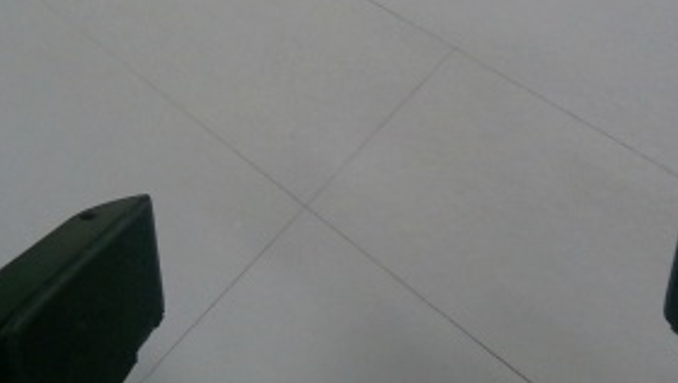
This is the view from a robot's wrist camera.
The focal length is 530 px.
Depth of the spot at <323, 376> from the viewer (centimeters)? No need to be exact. 17 centimeters
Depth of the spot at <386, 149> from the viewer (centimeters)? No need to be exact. 20 centimeters
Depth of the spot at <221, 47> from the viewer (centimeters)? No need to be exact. 24 centimeters
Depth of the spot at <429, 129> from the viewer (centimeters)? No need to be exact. 21 centimeters
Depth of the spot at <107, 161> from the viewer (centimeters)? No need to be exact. 22 centimeters
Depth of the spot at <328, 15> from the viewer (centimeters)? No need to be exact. 24 centimeters
